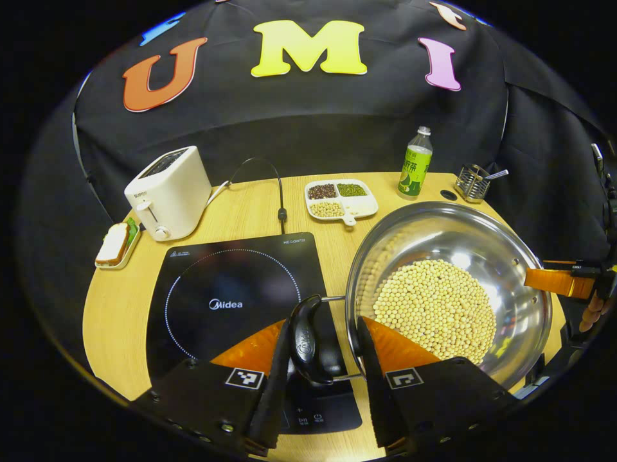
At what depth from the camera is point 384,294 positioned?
0.193 metres

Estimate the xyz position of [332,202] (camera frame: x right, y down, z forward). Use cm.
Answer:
(5.1, -7.0, 43.4)

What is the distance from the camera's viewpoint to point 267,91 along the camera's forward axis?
45.7 centimetres

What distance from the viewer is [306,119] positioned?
534 millimetres

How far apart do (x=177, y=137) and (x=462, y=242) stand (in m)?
0.750

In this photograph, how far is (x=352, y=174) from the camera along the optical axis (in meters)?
0.552

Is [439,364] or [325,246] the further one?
[325,246]

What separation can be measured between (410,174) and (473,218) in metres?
0.247

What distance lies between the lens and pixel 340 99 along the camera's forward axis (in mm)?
494

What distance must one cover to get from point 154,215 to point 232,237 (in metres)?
0.175

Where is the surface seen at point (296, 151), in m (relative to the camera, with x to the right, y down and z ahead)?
(-0.043, -0.287, 0.606)

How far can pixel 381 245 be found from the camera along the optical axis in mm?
192

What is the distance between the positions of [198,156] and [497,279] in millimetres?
640

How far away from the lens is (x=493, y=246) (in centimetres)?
18.2

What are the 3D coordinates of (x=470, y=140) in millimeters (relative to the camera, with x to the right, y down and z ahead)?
(608, -406, 530)

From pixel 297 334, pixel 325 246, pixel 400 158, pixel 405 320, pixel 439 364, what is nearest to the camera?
pixel 439 364

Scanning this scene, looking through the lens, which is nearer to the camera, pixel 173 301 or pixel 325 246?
pixel 173 301

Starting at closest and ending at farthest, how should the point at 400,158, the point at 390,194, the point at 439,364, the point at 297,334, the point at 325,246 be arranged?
1. the point at 439,364
2. the point at 297,334
3. the point at 325,246
4. the point at 390,194
5. the point at 400,158

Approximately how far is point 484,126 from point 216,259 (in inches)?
38.65

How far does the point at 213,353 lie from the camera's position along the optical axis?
0.178m

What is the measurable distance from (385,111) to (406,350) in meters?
0.695

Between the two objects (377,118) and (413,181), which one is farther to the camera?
(377,118)

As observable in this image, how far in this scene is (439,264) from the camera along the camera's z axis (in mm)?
212
